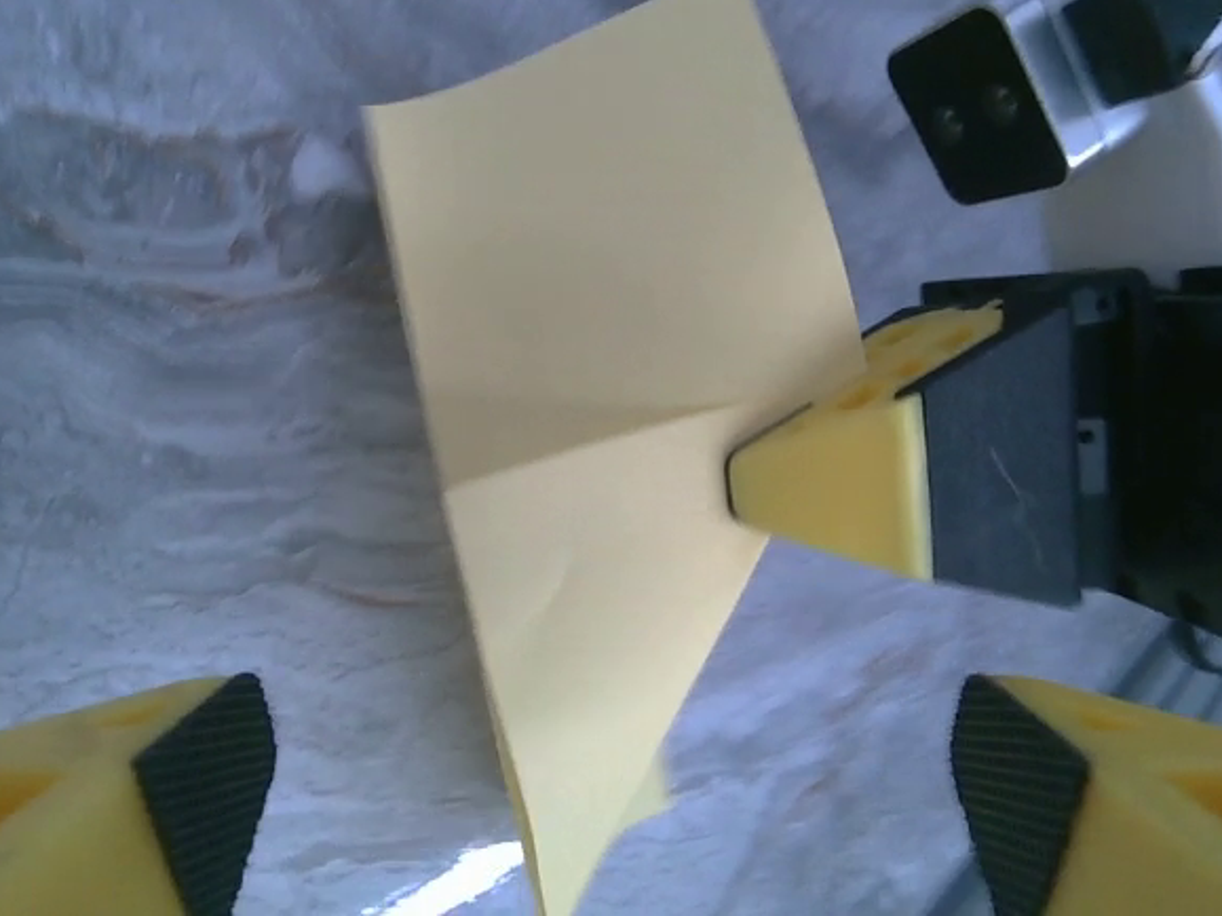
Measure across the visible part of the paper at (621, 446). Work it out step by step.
Real span ~ 7.4 cm
Opposite edges: (441, 487), (801, 406)
Span in pixels = sqrt((801 - 441)**2 + (487 - 406)**2) = 369 px
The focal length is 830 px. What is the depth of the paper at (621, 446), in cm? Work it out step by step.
Distance = focal length * real span / span in pixels = 830 * 7.4 / 369 = 16.6 cm
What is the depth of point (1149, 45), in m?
0.151
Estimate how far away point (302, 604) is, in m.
0.192
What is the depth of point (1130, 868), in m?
0.063
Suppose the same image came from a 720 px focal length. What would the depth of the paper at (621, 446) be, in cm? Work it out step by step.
Distance = focal length * real span / span in pixels = 720 * 7.4 / 369 = 14.4 cm
